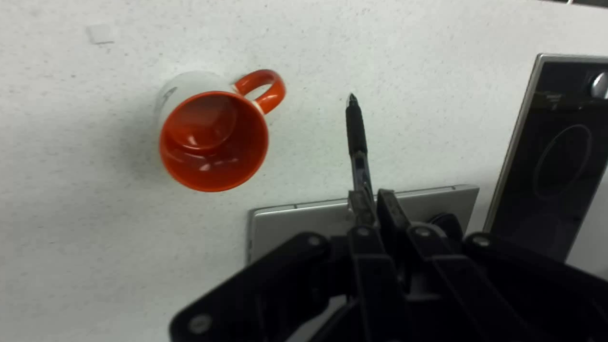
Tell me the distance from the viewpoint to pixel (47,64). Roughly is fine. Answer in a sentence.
It's 292 millimeters away.
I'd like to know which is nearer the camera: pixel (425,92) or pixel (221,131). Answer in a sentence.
It looks like pixel (221,131) is nearer.
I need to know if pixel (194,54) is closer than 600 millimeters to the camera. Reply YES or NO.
YES
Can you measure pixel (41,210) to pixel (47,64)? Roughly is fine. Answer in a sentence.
I'd say 135 millimeters.
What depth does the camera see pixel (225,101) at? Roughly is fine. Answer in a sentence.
It's about 351 millimeters away.
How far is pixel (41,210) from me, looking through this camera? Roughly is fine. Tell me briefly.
Roughly 330 millimeters from the viewpoint.
